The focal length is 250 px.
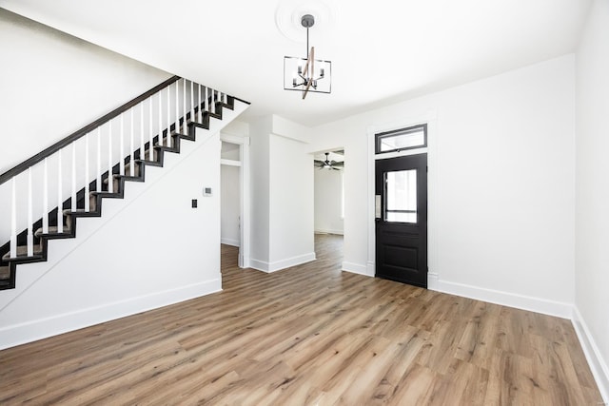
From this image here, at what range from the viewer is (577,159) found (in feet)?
8.92

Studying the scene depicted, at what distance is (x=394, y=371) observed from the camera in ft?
6.46

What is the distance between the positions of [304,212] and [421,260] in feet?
8.38

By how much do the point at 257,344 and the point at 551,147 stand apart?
3961 mm

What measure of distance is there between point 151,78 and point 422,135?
4.33 meters

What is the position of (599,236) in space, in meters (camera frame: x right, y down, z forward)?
(2.34, 0.26, 1.95)

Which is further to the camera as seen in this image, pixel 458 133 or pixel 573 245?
pixel 458 133

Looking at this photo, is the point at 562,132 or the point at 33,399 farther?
the point at 562,132

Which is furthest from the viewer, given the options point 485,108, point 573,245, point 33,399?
point 485,108

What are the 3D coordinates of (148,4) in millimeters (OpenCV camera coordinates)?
(-1337, -1709, 2121)

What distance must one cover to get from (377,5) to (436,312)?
10.9 ft

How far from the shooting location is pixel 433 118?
379 cm

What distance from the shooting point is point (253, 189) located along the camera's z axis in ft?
16.7

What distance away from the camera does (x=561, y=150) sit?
286cm

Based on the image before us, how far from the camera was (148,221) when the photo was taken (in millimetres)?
3166

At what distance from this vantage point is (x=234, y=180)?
24.3 ft

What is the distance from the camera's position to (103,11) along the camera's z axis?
2215mm

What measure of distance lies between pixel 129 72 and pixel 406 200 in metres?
4.67

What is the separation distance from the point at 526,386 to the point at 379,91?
365cm

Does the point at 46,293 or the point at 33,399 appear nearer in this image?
the point at 33,399

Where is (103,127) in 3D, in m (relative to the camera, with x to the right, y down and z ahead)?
(-2.68, -1.00, 3.29)

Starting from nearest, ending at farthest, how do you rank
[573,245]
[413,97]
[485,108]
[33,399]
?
[33,399]
[573,245]
[485,108]
[413,97]

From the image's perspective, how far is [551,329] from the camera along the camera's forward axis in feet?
8.52
